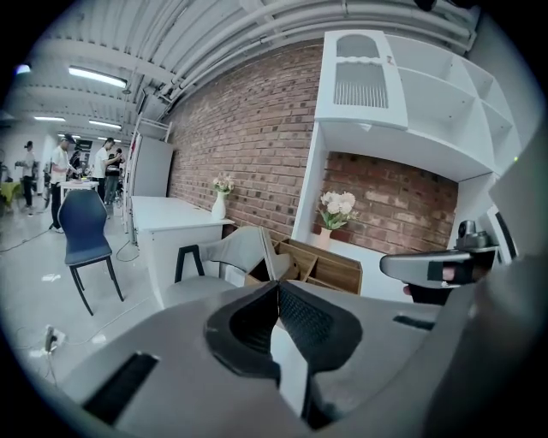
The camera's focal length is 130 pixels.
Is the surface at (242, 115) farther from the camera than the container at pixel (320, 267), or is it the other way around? The surface at (242, 115).
